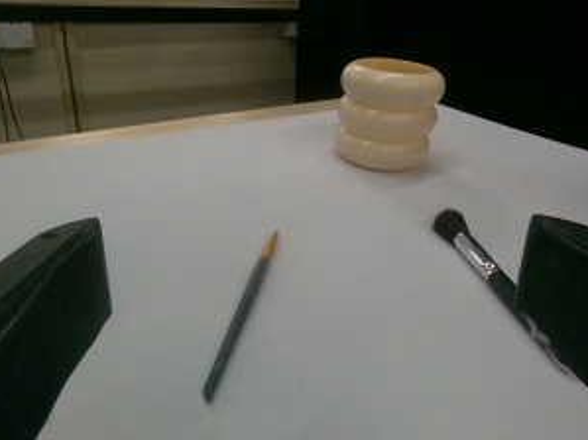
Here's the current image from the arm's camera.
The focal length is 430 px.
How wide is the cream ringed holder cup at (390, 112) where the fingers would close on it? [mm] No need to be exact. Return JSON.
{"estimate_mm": 96}
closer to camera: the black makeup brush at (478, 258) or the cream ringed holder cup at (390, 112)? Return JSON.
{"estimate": "black makeup brush"}
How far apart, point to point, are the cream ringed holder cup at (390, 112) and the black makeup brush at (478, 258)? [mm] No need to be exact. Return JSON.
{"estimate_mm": 173}
